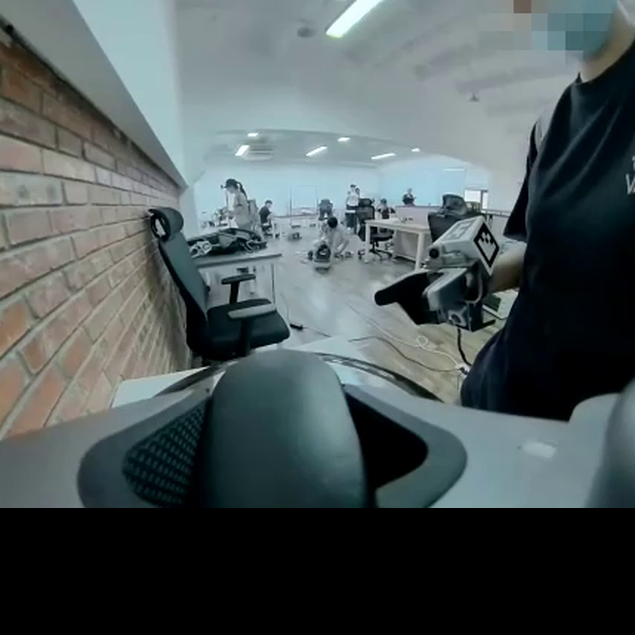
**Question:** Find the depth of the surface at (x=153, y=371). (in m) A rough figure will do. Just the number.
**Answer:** 0.6

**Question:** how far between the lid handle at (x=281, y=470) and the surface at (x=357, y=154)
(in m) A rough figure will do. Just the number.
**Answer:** 5.4

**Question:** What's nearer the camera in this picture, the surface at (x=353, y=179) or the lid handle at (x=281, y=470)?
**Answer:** lid handle at (x=281, y=470)

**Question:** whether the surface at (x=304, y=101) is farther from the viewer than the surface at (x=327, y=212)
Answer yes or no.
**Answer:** no

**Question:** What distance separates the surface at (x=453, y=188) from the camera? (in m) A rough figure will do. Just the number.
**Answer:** 4.7

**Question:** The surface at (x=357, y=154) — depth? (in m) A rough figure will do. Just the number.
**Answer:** 4.9

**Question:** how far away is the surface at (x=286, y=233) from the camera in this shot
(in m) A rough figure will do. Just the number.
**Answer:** 5.1

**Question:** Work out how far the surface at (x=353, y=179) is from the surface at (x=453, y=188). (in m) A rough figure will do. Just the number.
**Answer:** 2.3

